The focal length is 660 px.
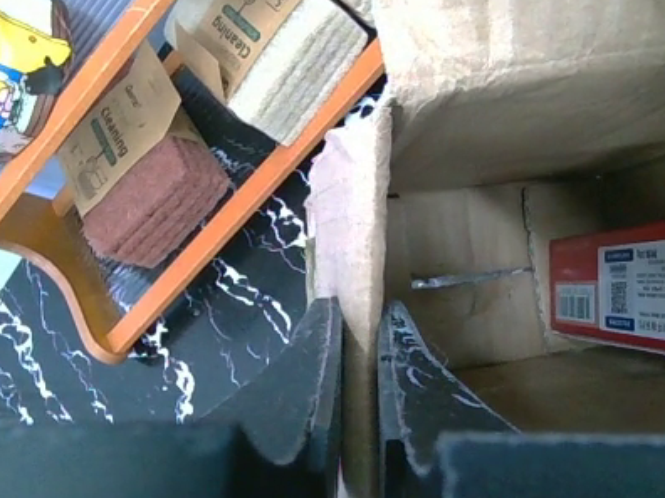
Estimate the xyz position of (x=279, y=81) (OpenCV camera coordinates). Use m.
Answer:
(-0.035, -0.112, 0.438)

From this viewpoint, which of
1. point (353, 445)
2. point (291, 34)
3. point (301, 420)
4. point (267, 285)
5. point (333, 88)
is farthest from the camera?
point (267, 285)

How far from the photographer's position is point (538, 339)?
0.34m

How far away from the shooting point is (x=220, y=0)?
0.48 meters

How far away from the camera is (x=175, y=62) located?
49.7 centimetres

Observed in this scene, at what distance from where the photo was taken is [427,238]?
0.34 meters

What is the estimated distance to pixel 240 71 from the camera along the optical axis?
451 mm

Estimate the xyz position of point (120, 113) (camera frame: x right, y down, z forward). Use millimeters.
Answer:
(-164, -106, 514)

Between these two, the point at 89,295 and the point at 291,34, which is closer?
the point at 291,34

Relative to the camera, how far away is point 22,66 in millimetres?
396

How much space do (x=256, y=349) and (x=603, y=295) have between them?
0.923ft

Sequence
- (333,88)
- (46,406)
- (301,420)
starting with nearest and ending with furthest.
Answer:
1. (301,420)
2. (333,88)
3. (46,406)

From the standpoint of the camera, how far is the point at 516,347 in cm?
33.8

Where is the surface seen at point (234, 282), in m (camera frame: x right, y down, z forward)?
(-0.076, 0.026, 0.517)

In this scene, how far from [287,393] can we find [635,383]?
205mm

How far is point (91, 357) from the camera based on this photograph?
0.59 m

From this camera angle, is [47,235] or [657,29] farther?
[47,235]

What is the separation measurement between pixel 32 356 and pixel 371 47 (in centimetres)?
44.0

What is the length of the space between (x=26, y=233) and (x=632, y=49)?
1.800 ft

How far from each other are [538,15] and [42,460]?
4.60 inches

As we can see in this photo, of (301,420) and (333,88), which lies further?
(333,88)

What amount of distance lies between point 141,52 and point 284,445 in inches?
19.18

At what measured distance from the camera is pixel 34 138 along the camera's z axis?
418mm
